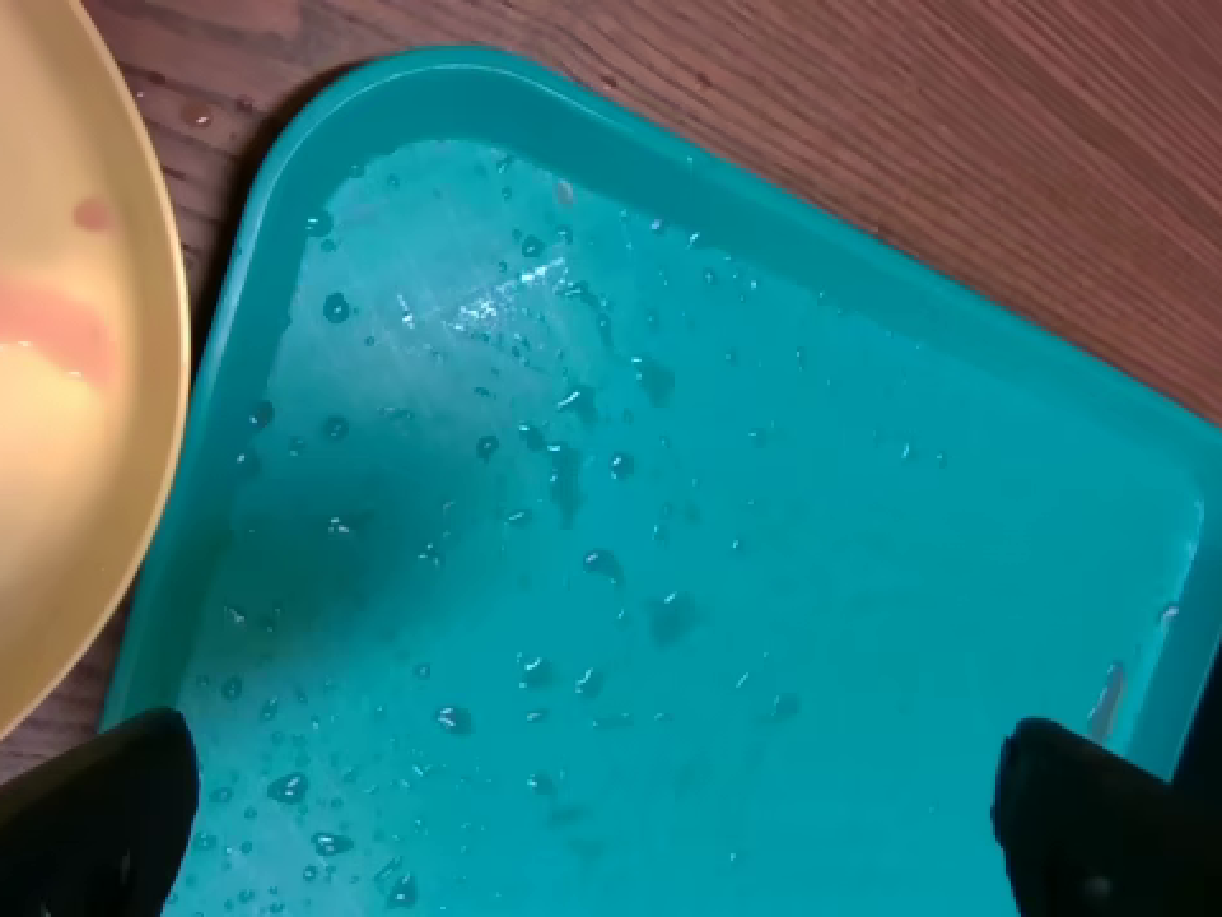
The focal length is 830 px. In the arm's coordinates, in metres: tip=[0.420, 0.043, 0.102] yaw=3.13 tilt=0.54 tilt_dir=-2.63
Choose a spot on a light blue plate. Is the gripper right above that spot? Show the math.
Light blue plate: pixel (602, 663)
Going straight down, the gripper lands at: (375, 522)
Gap right in the image ≈ 0.059 m
Gap up in the image ≈ -0.046 m
Image right, in the arm's axes = (cos(yaw), sin(yaw)) = (cos(3.13), sin(3.13)) = (-1.000, 0.012)
Image up, in the arm's axes = (-sin(yaw), cos(yaw)) = (-0.012, -1.000)
Move = gap right · image right + gap up · image up = 0.059 · (-1.000, 0.012) + (-0.046) · (-0.012, -1.000) = (-0.058, 0.047) m
New position = tip + move = (0.420, 0.043) + (-0.058, 0.047) = (0.362, 0.090) m
Length of the move = √((-0.058)² + 0.047²) = 0.075 m
Lined up (within 0.02 m)? 0.075 ≥ 0.02, so no
